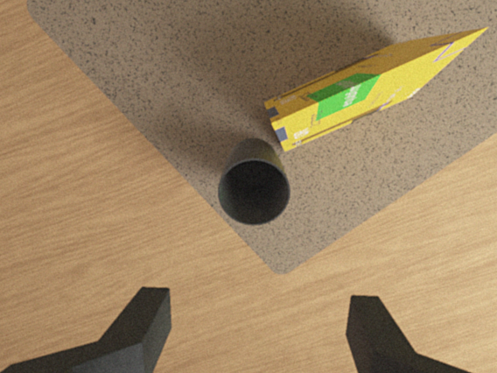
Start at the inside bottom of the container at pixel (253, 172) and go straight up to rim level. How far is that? about 0.07m
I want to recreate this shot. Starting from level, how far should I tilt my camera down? about 69°
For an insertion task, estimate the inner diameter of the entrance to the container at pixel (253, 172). about 0.05m
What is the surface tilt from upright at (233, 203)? about 1°
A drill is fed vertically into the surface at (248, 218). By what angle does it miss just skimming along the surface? about 0°
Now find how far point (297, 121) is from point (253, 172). about 0.10m
